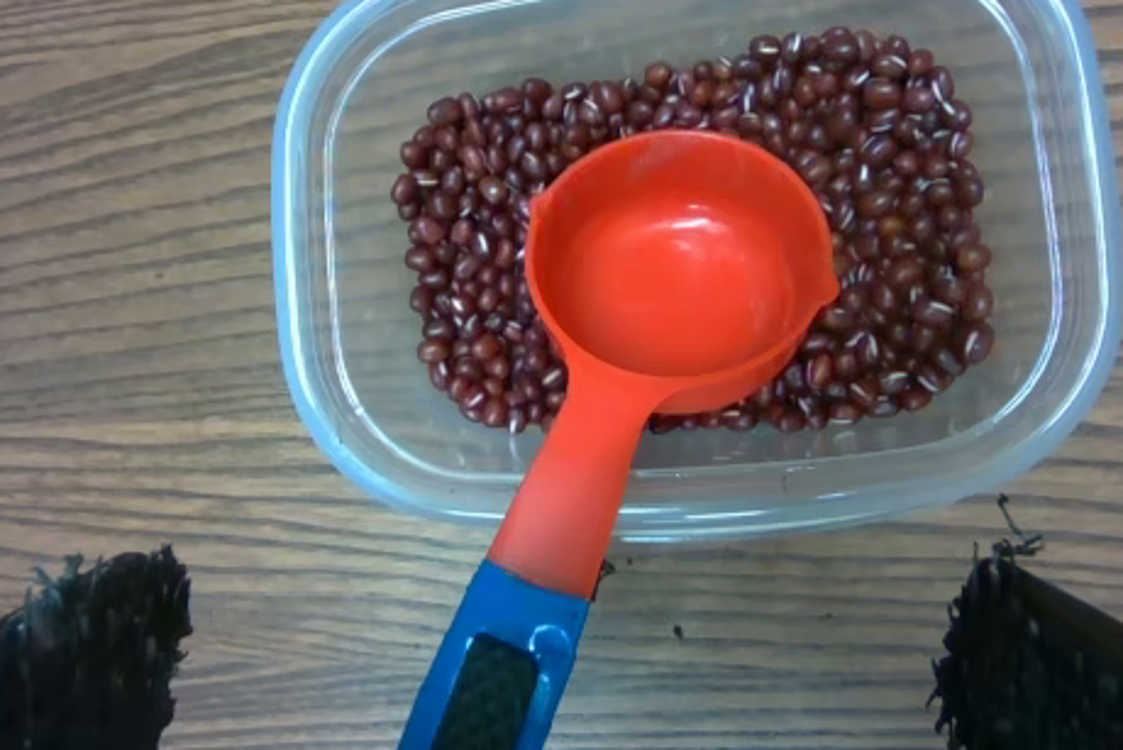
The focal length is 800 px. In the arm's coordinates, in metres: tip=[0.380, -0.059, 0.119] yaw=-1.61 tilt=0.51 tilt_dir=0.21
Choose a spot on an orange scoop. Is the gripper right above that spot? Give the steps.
Orange scoop: pixel (677, 265)
Where the gripper would land: (611, 523)
Offset right in the image ≈ 0.011 m
Offset up in the image ≈ 0.050 m
Image right, in the arm's axes = (cos(yaw), sin(yaw)) = (cos(-1.61), sin(-1.61)) = (-0.039, -0.999)
Image up, in the arm's axes = (-sin(yaw), cos(yaw)) = (0.999, -0.039)
Move = offset right × image right + offset up × image up = 0.011 × (-0.039, -0.999) + 0.050 × (0.999, -0.039) = (0.050, -0.013) m
New position = tip + move = (0.380, -0.059) + (0.050, -0.013) = (0.430, -0.072) m
Length of the move = √(0.050² + (-0.013)²) = 0.052 m
Lined up (within 0.02 m)? 0.052 ≥ 0.02, so no
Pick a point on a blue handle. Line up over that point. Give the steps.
Blue handle: pixel (516, 629)
Where the gripper would land: (611, 523)
Offset right in the image ≈ -0.015 m
Offset up in the image ≈ -0.018 m
Image right, in the arm's axes = (cos(yaw), sin(yaw)) = (cos(-1.61), sin(-1.61)) = (-0.039, -0.999)
Image up, in the arm's axes = (-sin(yaw), cos(yaw)) = (0.999, -0.039)
Move = offset right × image right + offset up × image up = -0.015 × (-0.039, -0.999) + (-0.018) × (0.999, -0.039) = (-0.017, 0.016) m
New position = tip + move = (0.380, -0.059) + (-0.017, 0.016) = (0.363, -0.043) m
Length of the move = √((-0.017)² + 0.016²) = 0.023 m
Lined up already (within 0.02 m)? 0.023 ≥ 0.02, so no
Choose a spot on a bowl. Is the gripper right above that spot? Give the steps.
Bowl: pixel (574, 3)
Where the gripper would land: (611, 523)
Offset right in the image ≈ -0.010 m
Offset up in the image ≈ 0.103 m
Image right, in the arm's axes = (cos(yaw), sin(yaw)) = (cos(-1.61), sin(-1.61)) = (-0.039, -0.999)
Image up, in the arm's axes = (-sin(yaw), cos(yaw)) = (0.999, -0.039)
Move = offset right × image right + offset up × image up = -0.010 × (-0.039, -0.999) + 0.103 × (0.999, -0.039) = (0.103, 0.006) m
New position = tip + move = (0.380, -0.059) + (0.103, 0.006) = (0.483, -0.053) m
Length of the move = √(0.103² + 0.006²) = 0.103 m
Lined up (within 0.02 m)? 0.103 ≥ 0.02, so no
